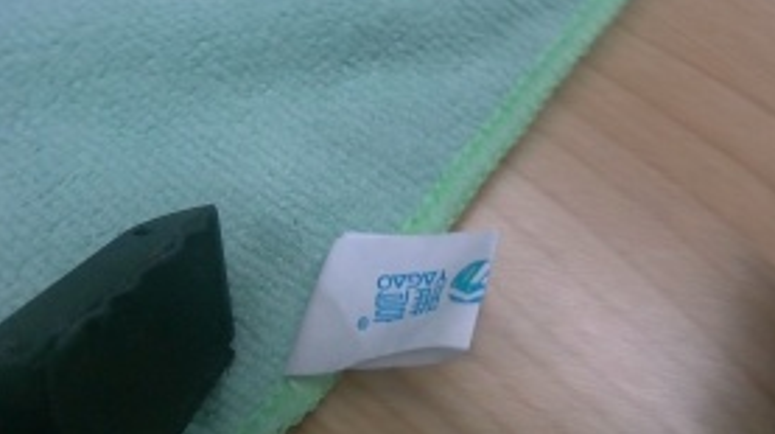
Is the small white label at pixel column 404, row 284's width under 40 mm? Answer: Yes
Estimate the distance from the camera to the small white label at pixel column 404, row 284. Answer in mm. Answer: I'd say 98 mm.
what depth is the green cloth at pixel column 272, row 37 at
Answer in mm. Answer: It's 116 mm away.
